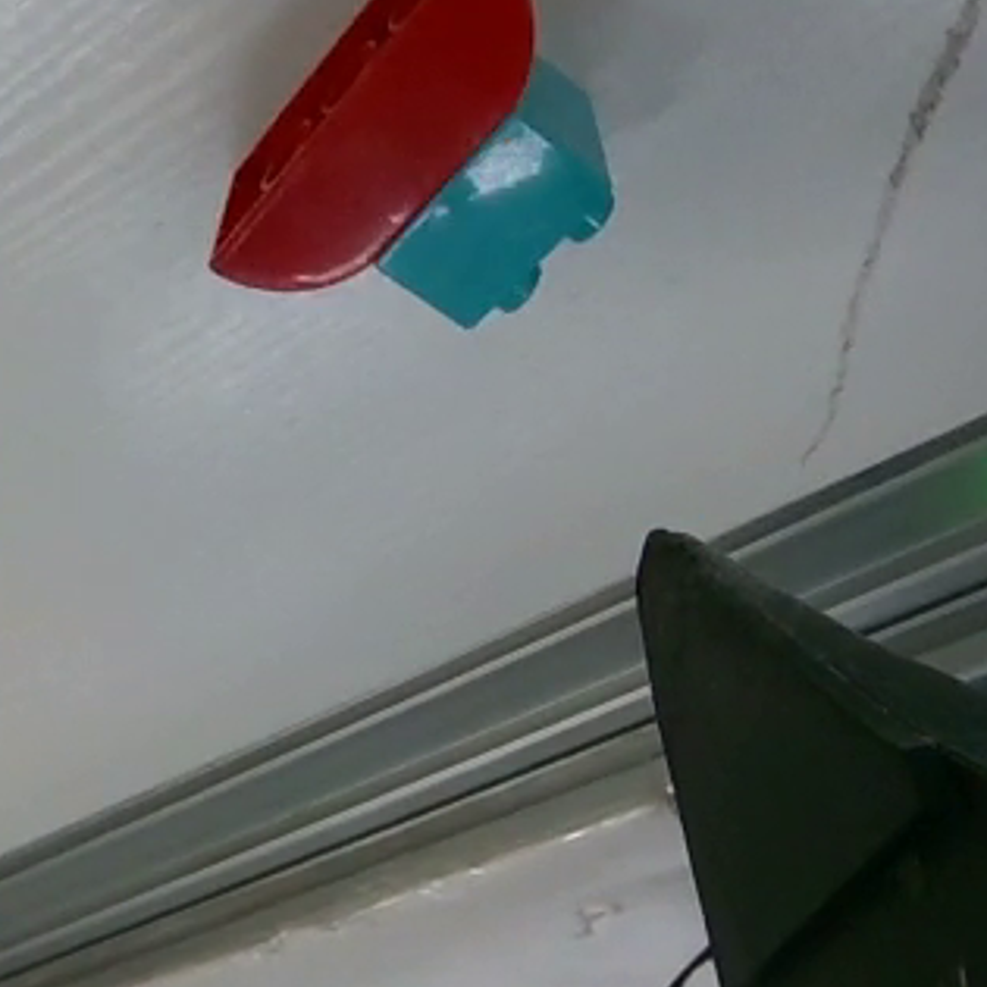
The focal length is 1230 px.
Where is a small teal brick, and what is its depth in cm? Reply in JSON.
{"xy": [531, 192], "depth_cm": 17.5}
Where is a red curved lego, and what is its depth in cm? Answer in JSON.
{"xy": [424, 70], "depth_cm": 16.4}
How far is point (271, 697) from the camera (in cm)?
29.2
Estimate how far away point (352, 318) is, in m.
0.225
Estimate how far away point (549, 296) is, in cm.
22.0
